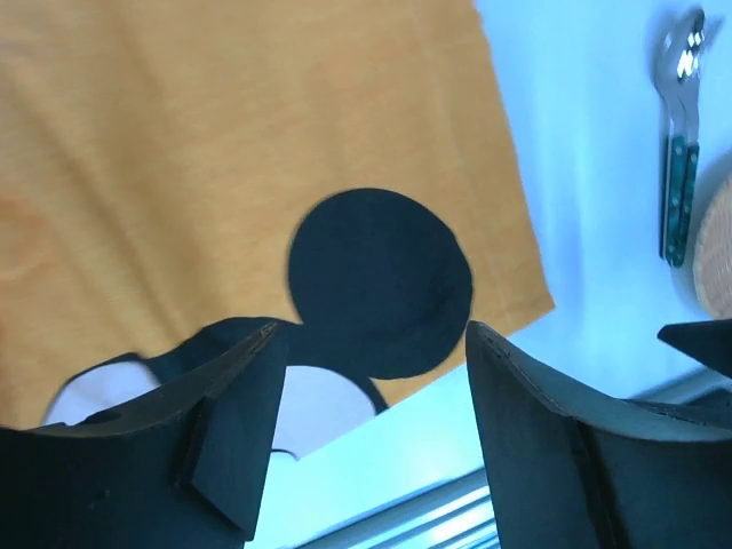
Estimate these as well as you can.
Prompt: how far apart the surface at (x=372, y=328) and the surface at (x=130, y=84)
(A) 46 cm
(B) 22 cm
Response: (B)

Prompt: I'd like to know the distance between the surface at (x=614, y=174) and the surface at (x=535, y=53).
(A) 13 cm
(B) 8 cm
Response: (A)

Prompt: Camera-to-surface at (x=145, y=469) range?
(A) 10 cm
(B) 4 cm
(C) 17 cm
(D) 6 cm
Response: (D)

Prompt: in the picture how much farther away the surface at (x=614, y=174) is than the surface at (x=176, y=533)
(A) 19 cm
(B) 31 cm
(C) 11 cm
Response: (B)

Prompt: Which of these is closer to the viewer: the surface at (x=372, y=328) or the surface at (x=130, y=84)?
(A) the surface at (x=372, y=328)
(B) the surface at (x=130, y=84)
Response: (B)

